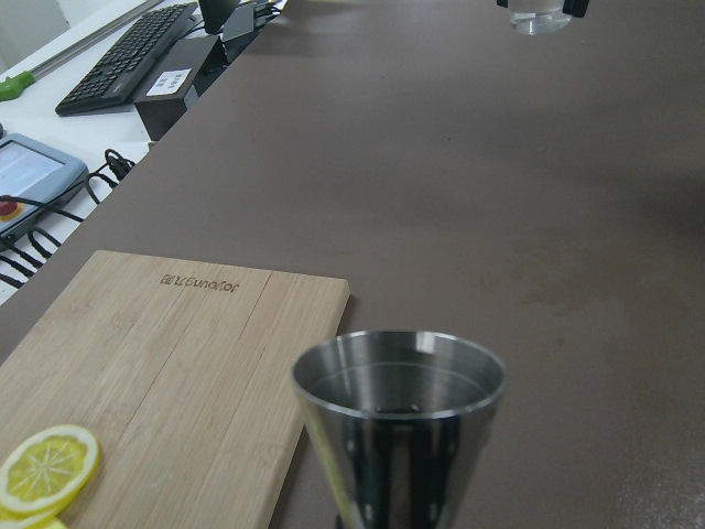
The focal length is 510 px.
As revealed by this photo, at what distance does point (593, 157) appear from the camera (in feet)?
1.600

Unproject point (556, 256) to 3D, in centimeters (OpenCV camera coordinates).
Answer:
(16.2, -0.9, 40.7)

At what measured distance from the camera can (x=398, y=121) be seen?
576mm

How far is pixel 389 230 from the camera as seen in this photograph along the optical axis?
0.453 meters

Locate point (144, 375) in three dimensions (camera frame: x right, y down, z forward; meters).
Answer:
(-0.145, 0.075, 0.356)

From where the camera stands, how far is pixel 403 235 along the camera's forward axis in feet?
1.466

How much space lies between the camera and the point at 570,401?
322 mm

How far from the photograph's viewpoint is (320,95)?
643 millimetres

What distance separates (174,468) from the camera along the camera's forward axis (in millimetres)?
306

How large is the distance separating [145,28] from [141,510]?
1077mm

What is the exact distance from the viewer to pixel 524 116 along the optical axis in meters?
0.550

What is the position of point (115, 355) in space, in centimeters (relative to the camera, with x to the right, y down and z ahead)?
(-17.3, 6.4, 37.2)

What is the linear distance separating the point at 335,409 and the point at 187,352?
0.962 ft

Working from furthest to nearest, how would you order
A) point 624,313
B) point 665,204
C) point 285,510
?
1. point 665,204
2. point 624,313
3. point 285,510

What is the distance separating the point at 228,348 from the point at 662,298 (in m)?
0.312

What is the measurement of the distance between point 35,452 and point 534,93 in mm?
574

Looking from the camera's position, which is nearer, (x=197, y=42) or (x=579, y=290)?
(x=579, y=290)

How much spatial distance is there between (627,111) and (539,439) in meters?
0.388

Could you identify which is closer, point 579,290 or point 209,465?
point 209,465

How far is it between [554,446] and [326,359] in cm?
23.5

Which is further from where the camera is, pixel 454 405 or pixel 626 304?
pixel 626 304

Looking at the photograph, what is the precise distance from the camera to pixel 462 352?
0.127 m

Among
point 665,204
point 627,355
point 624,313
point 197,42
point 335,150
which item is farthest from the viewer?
point 197,42
